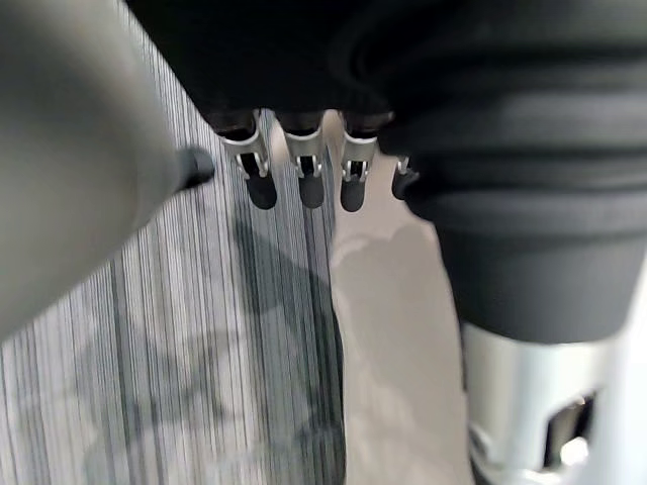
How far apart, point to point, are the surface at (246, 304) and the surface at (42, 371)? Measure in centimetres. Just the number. 32.3
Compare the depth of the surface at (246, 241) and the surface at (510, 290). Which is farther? surface at (246, 241)
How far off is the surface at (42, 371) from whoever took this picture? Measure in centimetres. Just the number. 47.9
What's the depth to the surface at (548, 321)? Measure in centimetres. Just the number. 6.3
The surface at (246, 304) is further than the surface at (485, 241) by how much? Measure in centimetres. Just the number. 51.4
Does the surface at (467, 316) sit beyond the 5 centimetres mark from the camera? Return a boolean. true
